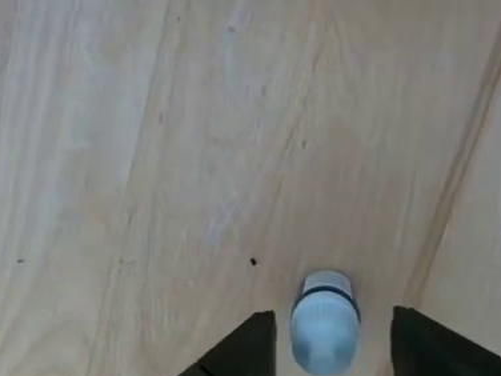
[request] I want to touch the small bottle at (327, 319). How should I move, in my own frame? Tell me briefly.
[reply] 0.1 cm left, 0.2 cm up and 0.3 cm back.
